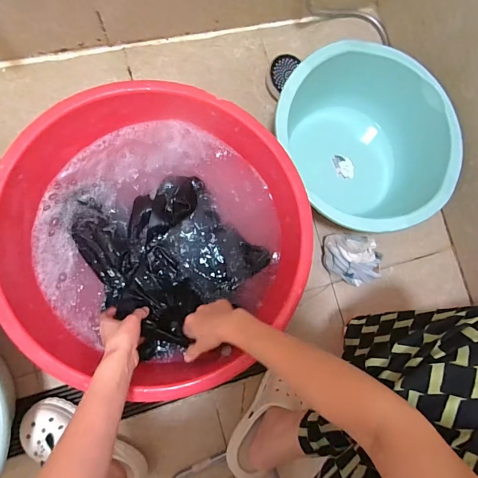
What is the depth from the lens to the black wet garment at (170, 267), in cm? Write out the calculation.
Opposite edges: (72, 216), (191, 341)
Actual size across the view ≈ 30.9 cm
Apparent size = √((191 − 72)² + (341 − 216)²) = 173 px
Focal length ≈ 340 px
Distance from the camera = focal length × actual size / apparent size = 340 × 30.9 / 173 = 60.7 cm
